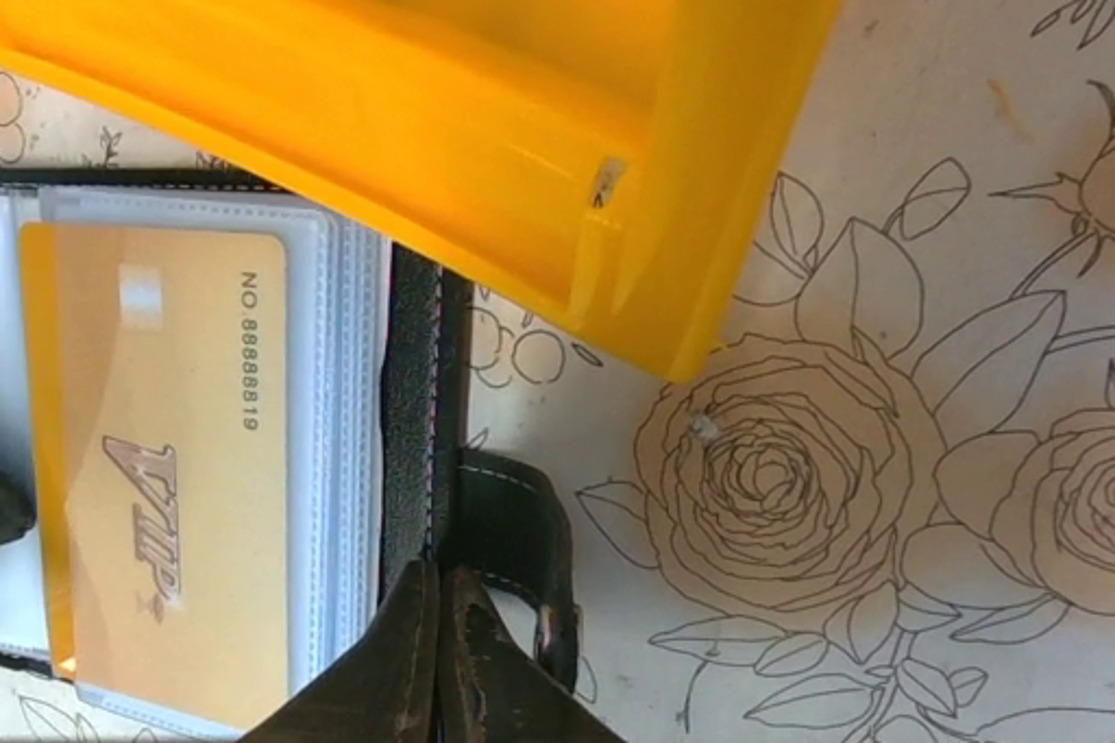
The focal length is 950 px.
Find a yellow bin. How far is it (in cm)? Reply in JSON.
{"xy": [523, 96], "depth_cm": 9.0}
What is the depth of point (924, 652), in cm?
12.7
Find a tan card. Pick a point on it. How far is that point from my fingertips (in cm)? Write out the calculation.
Where the fingertips would meet: at (441, 589), depth ≈ 14.9 cm
Tan card: at (151, 308), depth ≈ 15.6 cm
Ahead = object depth - fingertip depth = 15.6 - 14.9 = 0.7 cm
Right of the fingertips ≈ -4.8 cm
Down from the fingertips ≈ -4.6 cm
Total distance = √(ahead² + right² + down²) = √(0.7² + (-4.8)² + (-4.6)²) = 6.7 cm
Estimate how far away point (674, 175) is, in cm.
7.8
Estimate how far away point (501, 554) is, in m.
0.148
